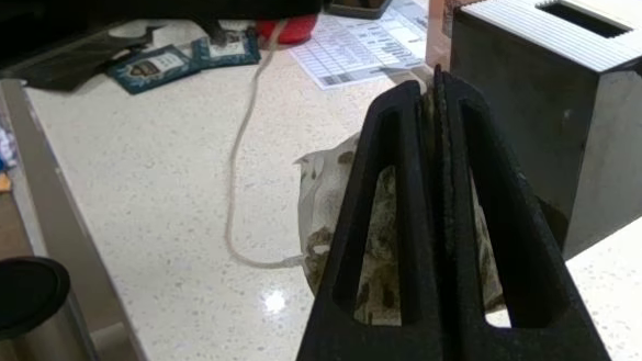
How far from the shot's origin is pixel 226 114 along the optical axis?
0.700 metres

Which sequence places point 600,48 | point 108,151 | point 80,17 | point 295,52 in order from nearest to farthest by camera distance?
1. point 80,17
2. point 600,48
3. point 108,151
4. point 295,52

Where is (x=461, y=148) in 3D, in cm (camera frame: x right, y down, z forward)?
(2.1, -0.5, 10.4)

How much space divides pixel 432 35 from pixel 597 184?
31.5 centimetres

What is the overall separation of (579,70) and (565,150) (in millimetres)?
60

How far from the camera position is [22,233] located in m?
1.938

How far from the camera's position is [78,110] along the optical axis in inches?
28.22

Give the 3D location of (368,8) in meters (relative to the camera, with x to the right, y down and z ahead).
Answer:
(0.061, -0.226, 0.905)

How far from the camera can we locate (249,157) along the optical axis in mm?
639

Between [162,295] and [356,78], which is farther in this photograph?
[356,78]

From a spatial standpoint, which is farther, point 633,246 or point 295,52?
point 295,52

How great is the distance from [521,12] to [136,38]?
0.500 m

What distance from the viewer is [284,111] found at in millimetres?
707

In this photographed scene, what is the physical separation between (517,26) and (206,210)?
0.281 m

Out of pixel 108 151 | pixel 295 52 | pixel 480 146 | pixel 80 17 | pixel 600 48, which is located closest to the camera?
pixel 480 146

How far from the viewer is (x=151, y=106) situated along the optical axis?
2.365ft

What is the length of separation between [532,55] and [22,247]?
171.2cm

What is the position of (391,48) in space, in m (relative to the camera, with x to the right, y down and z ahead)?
(0.083, -0.157, 0.826)

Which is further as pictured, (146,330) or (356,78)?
(356,78)

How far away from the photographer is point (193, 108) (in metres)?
0.714

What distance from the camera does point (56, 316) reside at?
1263 mm

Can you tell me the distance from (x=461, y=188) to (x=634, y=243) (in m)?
0.482

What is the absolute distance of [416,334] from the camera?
0.079 meters
